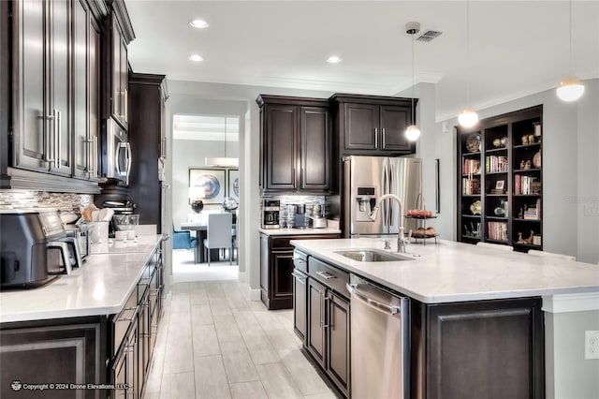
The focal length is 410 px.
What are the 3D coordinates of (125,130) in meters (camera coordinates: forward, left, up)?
(3.56, 1.51, 0.60)

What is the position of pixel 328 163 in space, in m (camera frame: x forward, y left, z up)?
(5.20, -0.38, 0.46)

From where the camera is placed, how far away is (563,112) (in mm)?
5176

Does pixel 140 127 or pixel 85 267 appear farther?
pixel 140 127

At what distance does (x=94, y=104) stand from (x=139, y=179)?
1.52 meters

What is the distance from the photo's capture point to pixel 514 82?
539 cm

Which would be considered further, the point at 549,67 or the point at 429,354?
the point at 549,67

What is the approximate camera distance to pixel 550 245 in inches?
212

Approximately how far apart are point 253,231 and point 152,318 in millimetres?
2223

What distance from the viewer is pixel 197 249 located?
8047 millimetres

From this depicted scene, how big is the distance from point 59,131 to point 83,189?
2.29ft

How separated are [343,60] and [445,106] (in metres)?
2.79

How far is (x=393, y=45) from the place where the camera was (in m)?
4.09

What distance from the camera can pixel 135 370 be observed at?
2070 millimetres

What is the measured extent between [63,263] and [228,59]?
3.25 metres

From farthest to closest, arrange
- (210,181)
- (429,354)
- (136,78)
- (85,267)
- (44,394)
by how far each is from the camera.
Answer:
(210,181)
(136,78)
(85,267)
(429,354)
(44,394)

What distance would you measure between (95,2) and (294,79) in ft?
9.98

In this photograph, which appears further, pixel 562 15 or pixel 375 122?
pixel 375 122

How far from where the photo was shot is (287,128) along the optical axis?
506 centimetres

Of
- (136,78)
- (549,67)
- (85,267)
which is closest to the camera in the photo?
(85,267)

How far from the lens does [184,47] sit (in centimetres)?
417

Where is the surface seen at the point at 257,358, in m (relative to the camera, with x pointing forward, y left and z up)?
(3.31, 0.34, -1.29)

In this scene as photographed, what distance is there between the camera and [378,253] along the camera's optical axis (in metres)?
3.00
